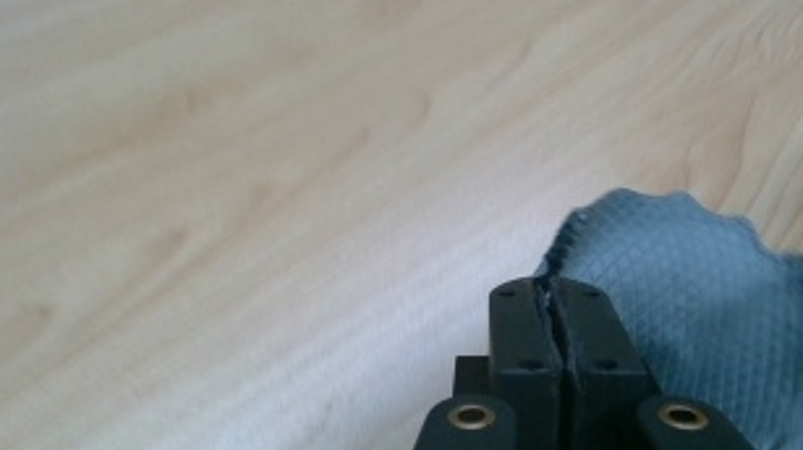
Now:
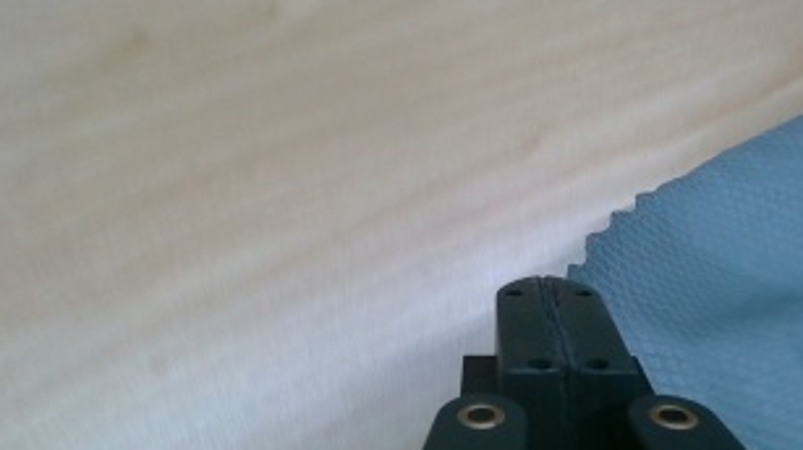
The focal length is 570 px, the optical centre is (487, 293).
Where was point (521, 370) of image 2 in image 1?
on the gripper
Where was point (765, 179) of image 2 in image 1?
out of view
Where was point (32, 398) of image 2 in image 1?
out of view
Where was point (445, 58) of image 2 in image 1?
[230, 337]
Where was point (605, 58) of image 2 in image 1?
[395, 295]
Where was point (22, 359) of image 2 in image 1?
out of view
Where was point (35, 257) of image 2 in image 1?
out of view
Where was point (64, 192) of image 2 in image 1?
out of view
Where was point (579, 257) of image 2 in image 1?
out of view
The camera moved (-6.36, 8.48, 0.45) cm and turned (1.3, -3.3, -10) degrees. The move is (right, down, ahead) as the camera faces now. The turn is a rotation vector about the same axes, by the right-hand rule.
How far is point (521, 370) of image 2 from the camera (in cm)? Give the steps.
Same point in image 1: it moves with the camera, so can't triangulate
Estimated depth: about 7.8 cm
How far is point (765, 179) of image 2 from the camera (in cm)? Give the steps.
Same point in image 1: out of view, so can't triangulate
Estimated depth: about 15.9 cm
